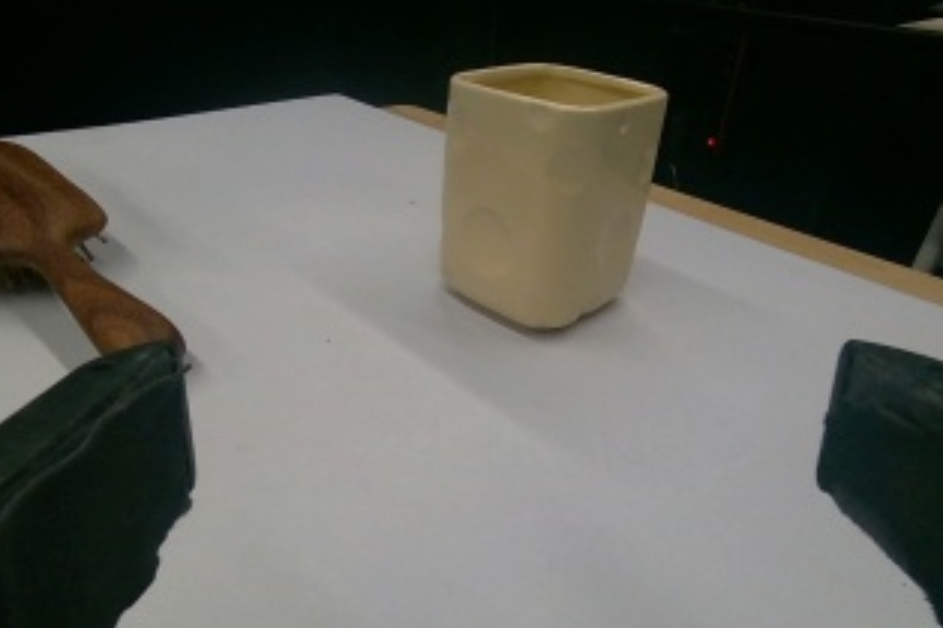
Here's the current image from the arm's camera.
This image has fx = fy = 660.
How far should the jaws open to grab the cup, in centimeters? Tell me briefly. Best guess: 9.7 cm.
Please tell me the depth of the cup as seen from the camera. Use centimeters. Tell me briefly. 26.3 cm from the camera.
